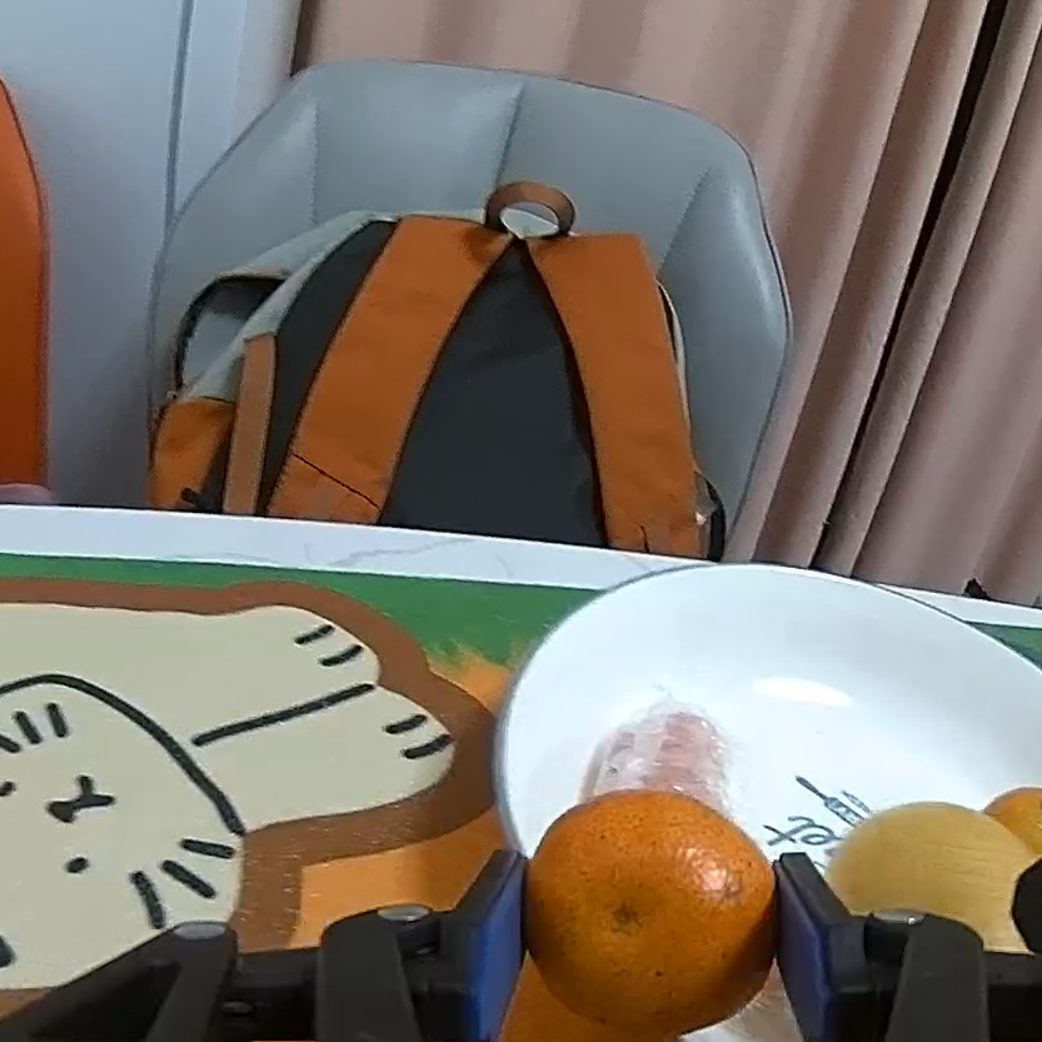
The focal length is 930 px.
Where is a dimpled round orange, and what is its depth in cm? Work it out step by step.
Position in the image: (651, 906)
Opposite edges: (644, 1036), (656, 791)
Span in the image = sqrt((656 - 644)^2 + (1036 - 791)^2) = 245 px
Actual span: about 3.7 cm
Depth = focal length * actual span / span in the image = 930 * 3.7 / 245 = 14.0 cm
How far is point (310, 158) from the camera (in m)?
0.584
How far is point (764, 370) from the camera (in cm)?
63.1
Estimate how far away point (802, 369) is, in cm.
144.2
